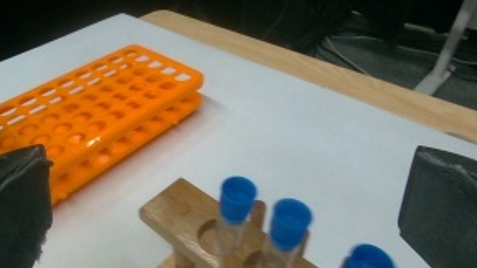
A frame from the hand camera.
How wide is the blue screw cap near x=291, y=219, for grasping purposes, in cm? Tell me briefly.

Looks like 1.4 cm.

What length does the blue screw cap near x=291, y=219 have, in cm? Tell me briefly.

around 2.2 cm

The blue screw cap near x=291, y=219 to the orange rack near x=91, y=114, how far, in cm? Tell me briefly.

Approximately 24.4 cm.

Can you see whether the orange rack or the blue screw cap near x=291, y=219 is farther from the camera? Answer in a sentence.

The orange rack is farther.

